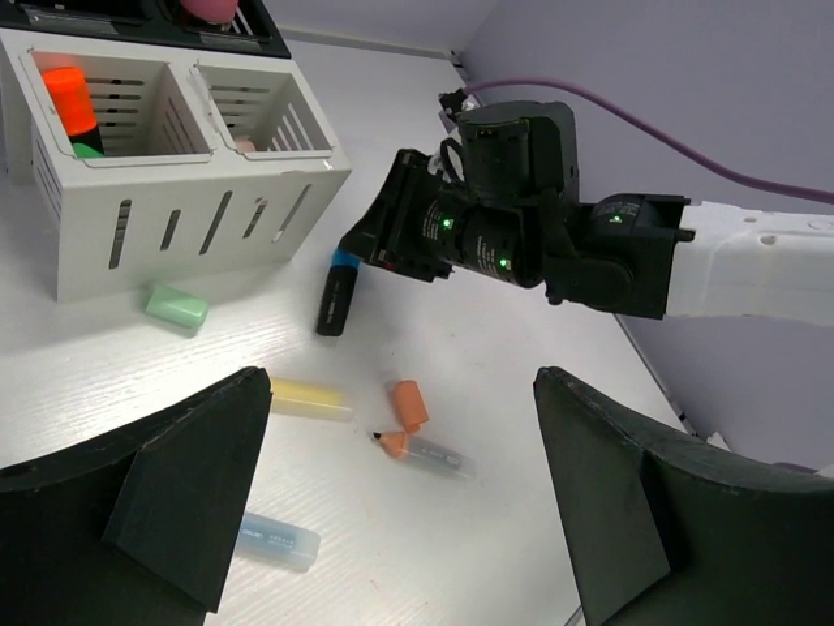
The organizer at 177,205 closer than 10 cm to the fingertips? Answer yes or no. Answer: no
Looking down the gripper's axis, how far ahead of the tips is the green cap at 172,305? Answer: Around 16 cm forward.
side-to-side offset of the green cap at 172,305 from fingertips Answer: Should be 18 cm to the left.
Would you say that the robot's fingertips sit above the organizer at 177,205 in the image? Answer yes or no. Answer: No.
